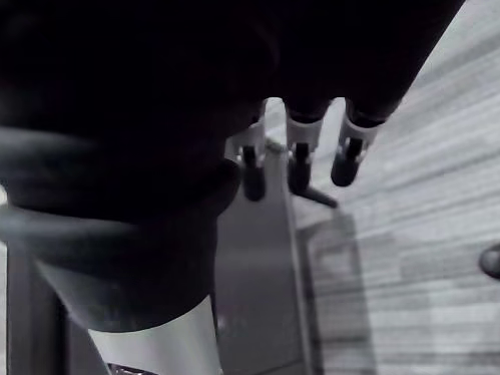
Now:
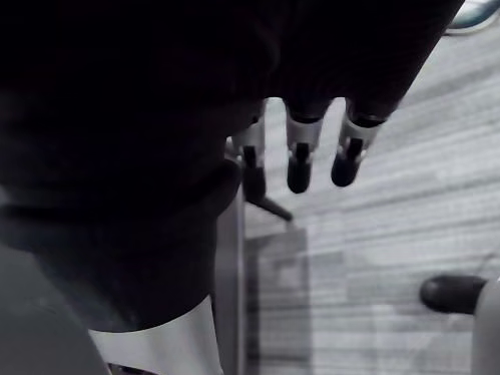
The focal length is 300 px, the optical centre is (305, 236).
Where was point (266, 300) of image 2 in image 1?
[321, 286]
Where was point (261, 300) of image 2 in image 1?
[316, 286]
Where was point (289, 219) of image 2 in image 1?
[334, 206]
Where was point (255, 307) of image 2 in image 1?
[311, 294]
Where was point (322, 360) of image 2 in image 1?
[381, 339]
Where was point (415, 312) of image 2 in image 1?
[476, 284]
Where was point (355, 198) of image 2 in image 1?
[400, 175]
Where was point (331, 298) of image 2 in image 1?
[385, 278]
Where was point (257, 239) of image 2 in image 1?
[306, 229]
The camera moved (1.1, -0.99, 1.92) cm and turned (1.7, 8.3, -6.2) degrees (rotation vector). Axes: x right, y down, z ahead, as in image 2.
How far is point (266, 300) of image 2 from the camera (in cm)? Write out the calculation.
In image 1: (321, 286)
Lens distortion: small
Without the rotation = (321, 286) rotated by (-1.7, -8.3, 6.2) degrees = (271, 295)
Shift in x = 271 − 266 = 5 px, too small to triangulate
Depth ≈ 72.1 cm
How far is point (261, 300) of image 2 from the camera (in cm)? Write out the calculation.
In image 1: (316, 286)
Lens distortion: small
Without the rotation = (316, 286) rotated by (-1.7, -8.3, 6.2) degrees = (266, 294)
Shift in y = 294 − 300 = -6 px, too small to triangulate
Depth ≈ 72.7 cm
